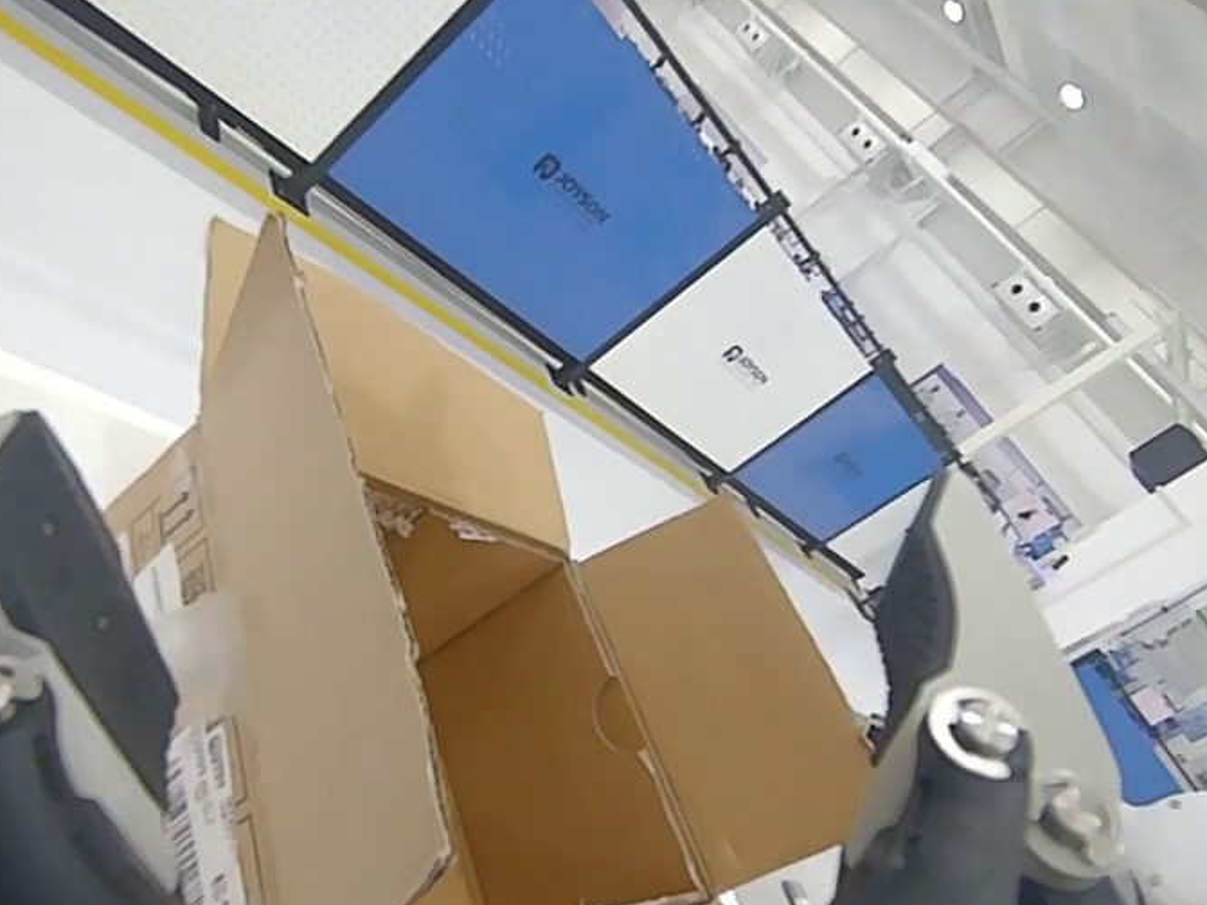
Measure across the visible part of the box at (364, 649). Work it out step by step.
Physical span ≈ 40.5 cm
Edges: (117, 497), (744, 883)
Span in pixels = √((744 − 117)² + (883 − 497)²) = 736 px
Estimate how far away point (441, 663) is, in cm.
65.5
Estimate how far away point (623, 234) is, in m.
3.265
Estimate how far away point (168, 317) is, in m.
1.858
